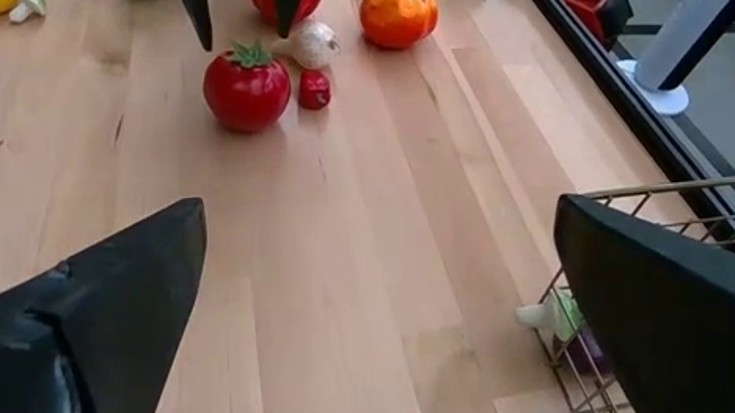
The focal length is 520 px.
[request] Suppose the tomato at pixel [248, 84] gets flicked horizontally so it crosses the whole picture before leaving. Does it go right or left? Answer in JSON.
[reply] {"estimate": "right"}
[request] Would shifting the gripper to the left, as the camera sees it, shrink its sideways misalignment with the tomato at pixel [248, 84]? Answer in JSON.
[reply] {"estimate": "yes"}
